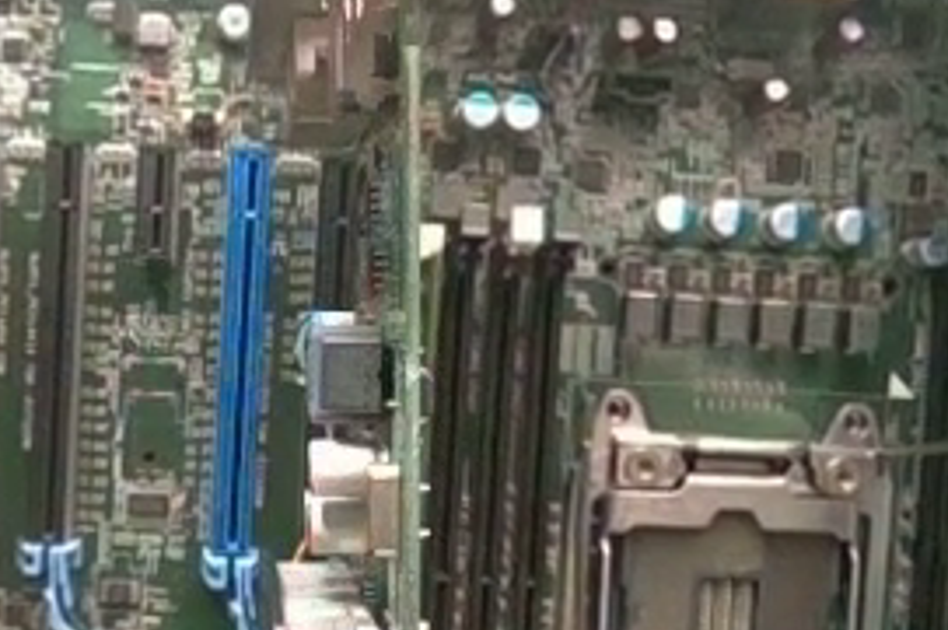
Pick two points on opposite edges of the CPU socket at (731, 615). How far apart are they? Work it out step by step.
Actual size ≈ 7.1 cm
Edge pixels: (567, 608), (864, 622)
Size in pixels = √((864 - 567)² + (622 - 608)²) = 297 px
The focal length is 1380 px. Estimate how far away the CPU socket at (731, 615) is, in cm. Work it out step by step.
Depth = focal length × actual size / size in pixels = 1380 × 7.1 / 297 = 33.0 cm
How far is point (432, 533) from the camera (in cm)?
31.5
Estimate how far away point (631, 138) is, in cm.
31.5
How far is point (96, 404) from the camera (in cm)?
31.4
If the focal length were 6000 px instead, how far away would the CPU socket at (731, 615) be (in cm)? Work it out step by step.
Depth = focal length × actual size / size in pixels = 6000 × 7.1 / 297 = 143.4 cm
